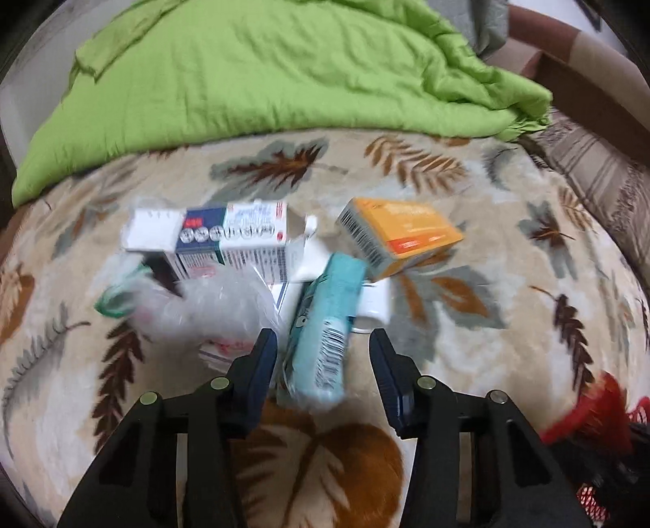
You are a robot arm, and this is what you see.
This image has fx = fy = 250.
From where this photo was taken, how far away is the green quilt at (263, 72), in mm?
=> 295 millimetres.
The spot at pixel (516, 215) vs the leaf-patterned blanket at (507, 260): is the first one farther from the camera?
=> Yes.
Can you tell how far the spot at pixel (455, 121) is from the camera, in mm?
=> 352 millimetres.
